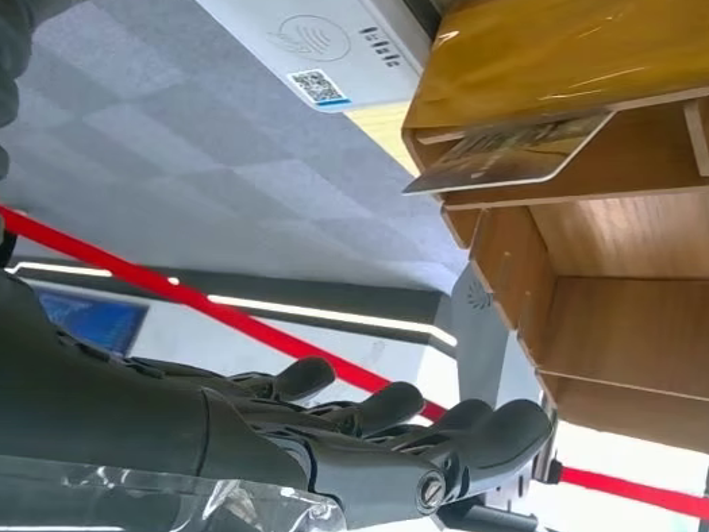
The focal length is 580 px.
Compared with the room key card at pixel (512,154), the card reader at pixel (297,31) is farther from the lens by 7.7 cm.
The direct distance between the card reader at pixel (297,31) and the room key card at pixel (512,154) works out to 12.3 cm.
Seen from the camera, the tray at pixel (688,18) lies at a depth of 15.3 cm.
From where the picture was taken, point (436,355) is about 320.8 cm away.
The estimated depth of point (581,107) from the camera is 17.0 cm.
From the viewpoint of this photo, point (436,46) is 23.3 cm away.
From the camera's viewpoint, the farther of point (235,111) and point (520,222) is point (235,111).
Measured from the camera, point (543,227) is 27.8 cm away.
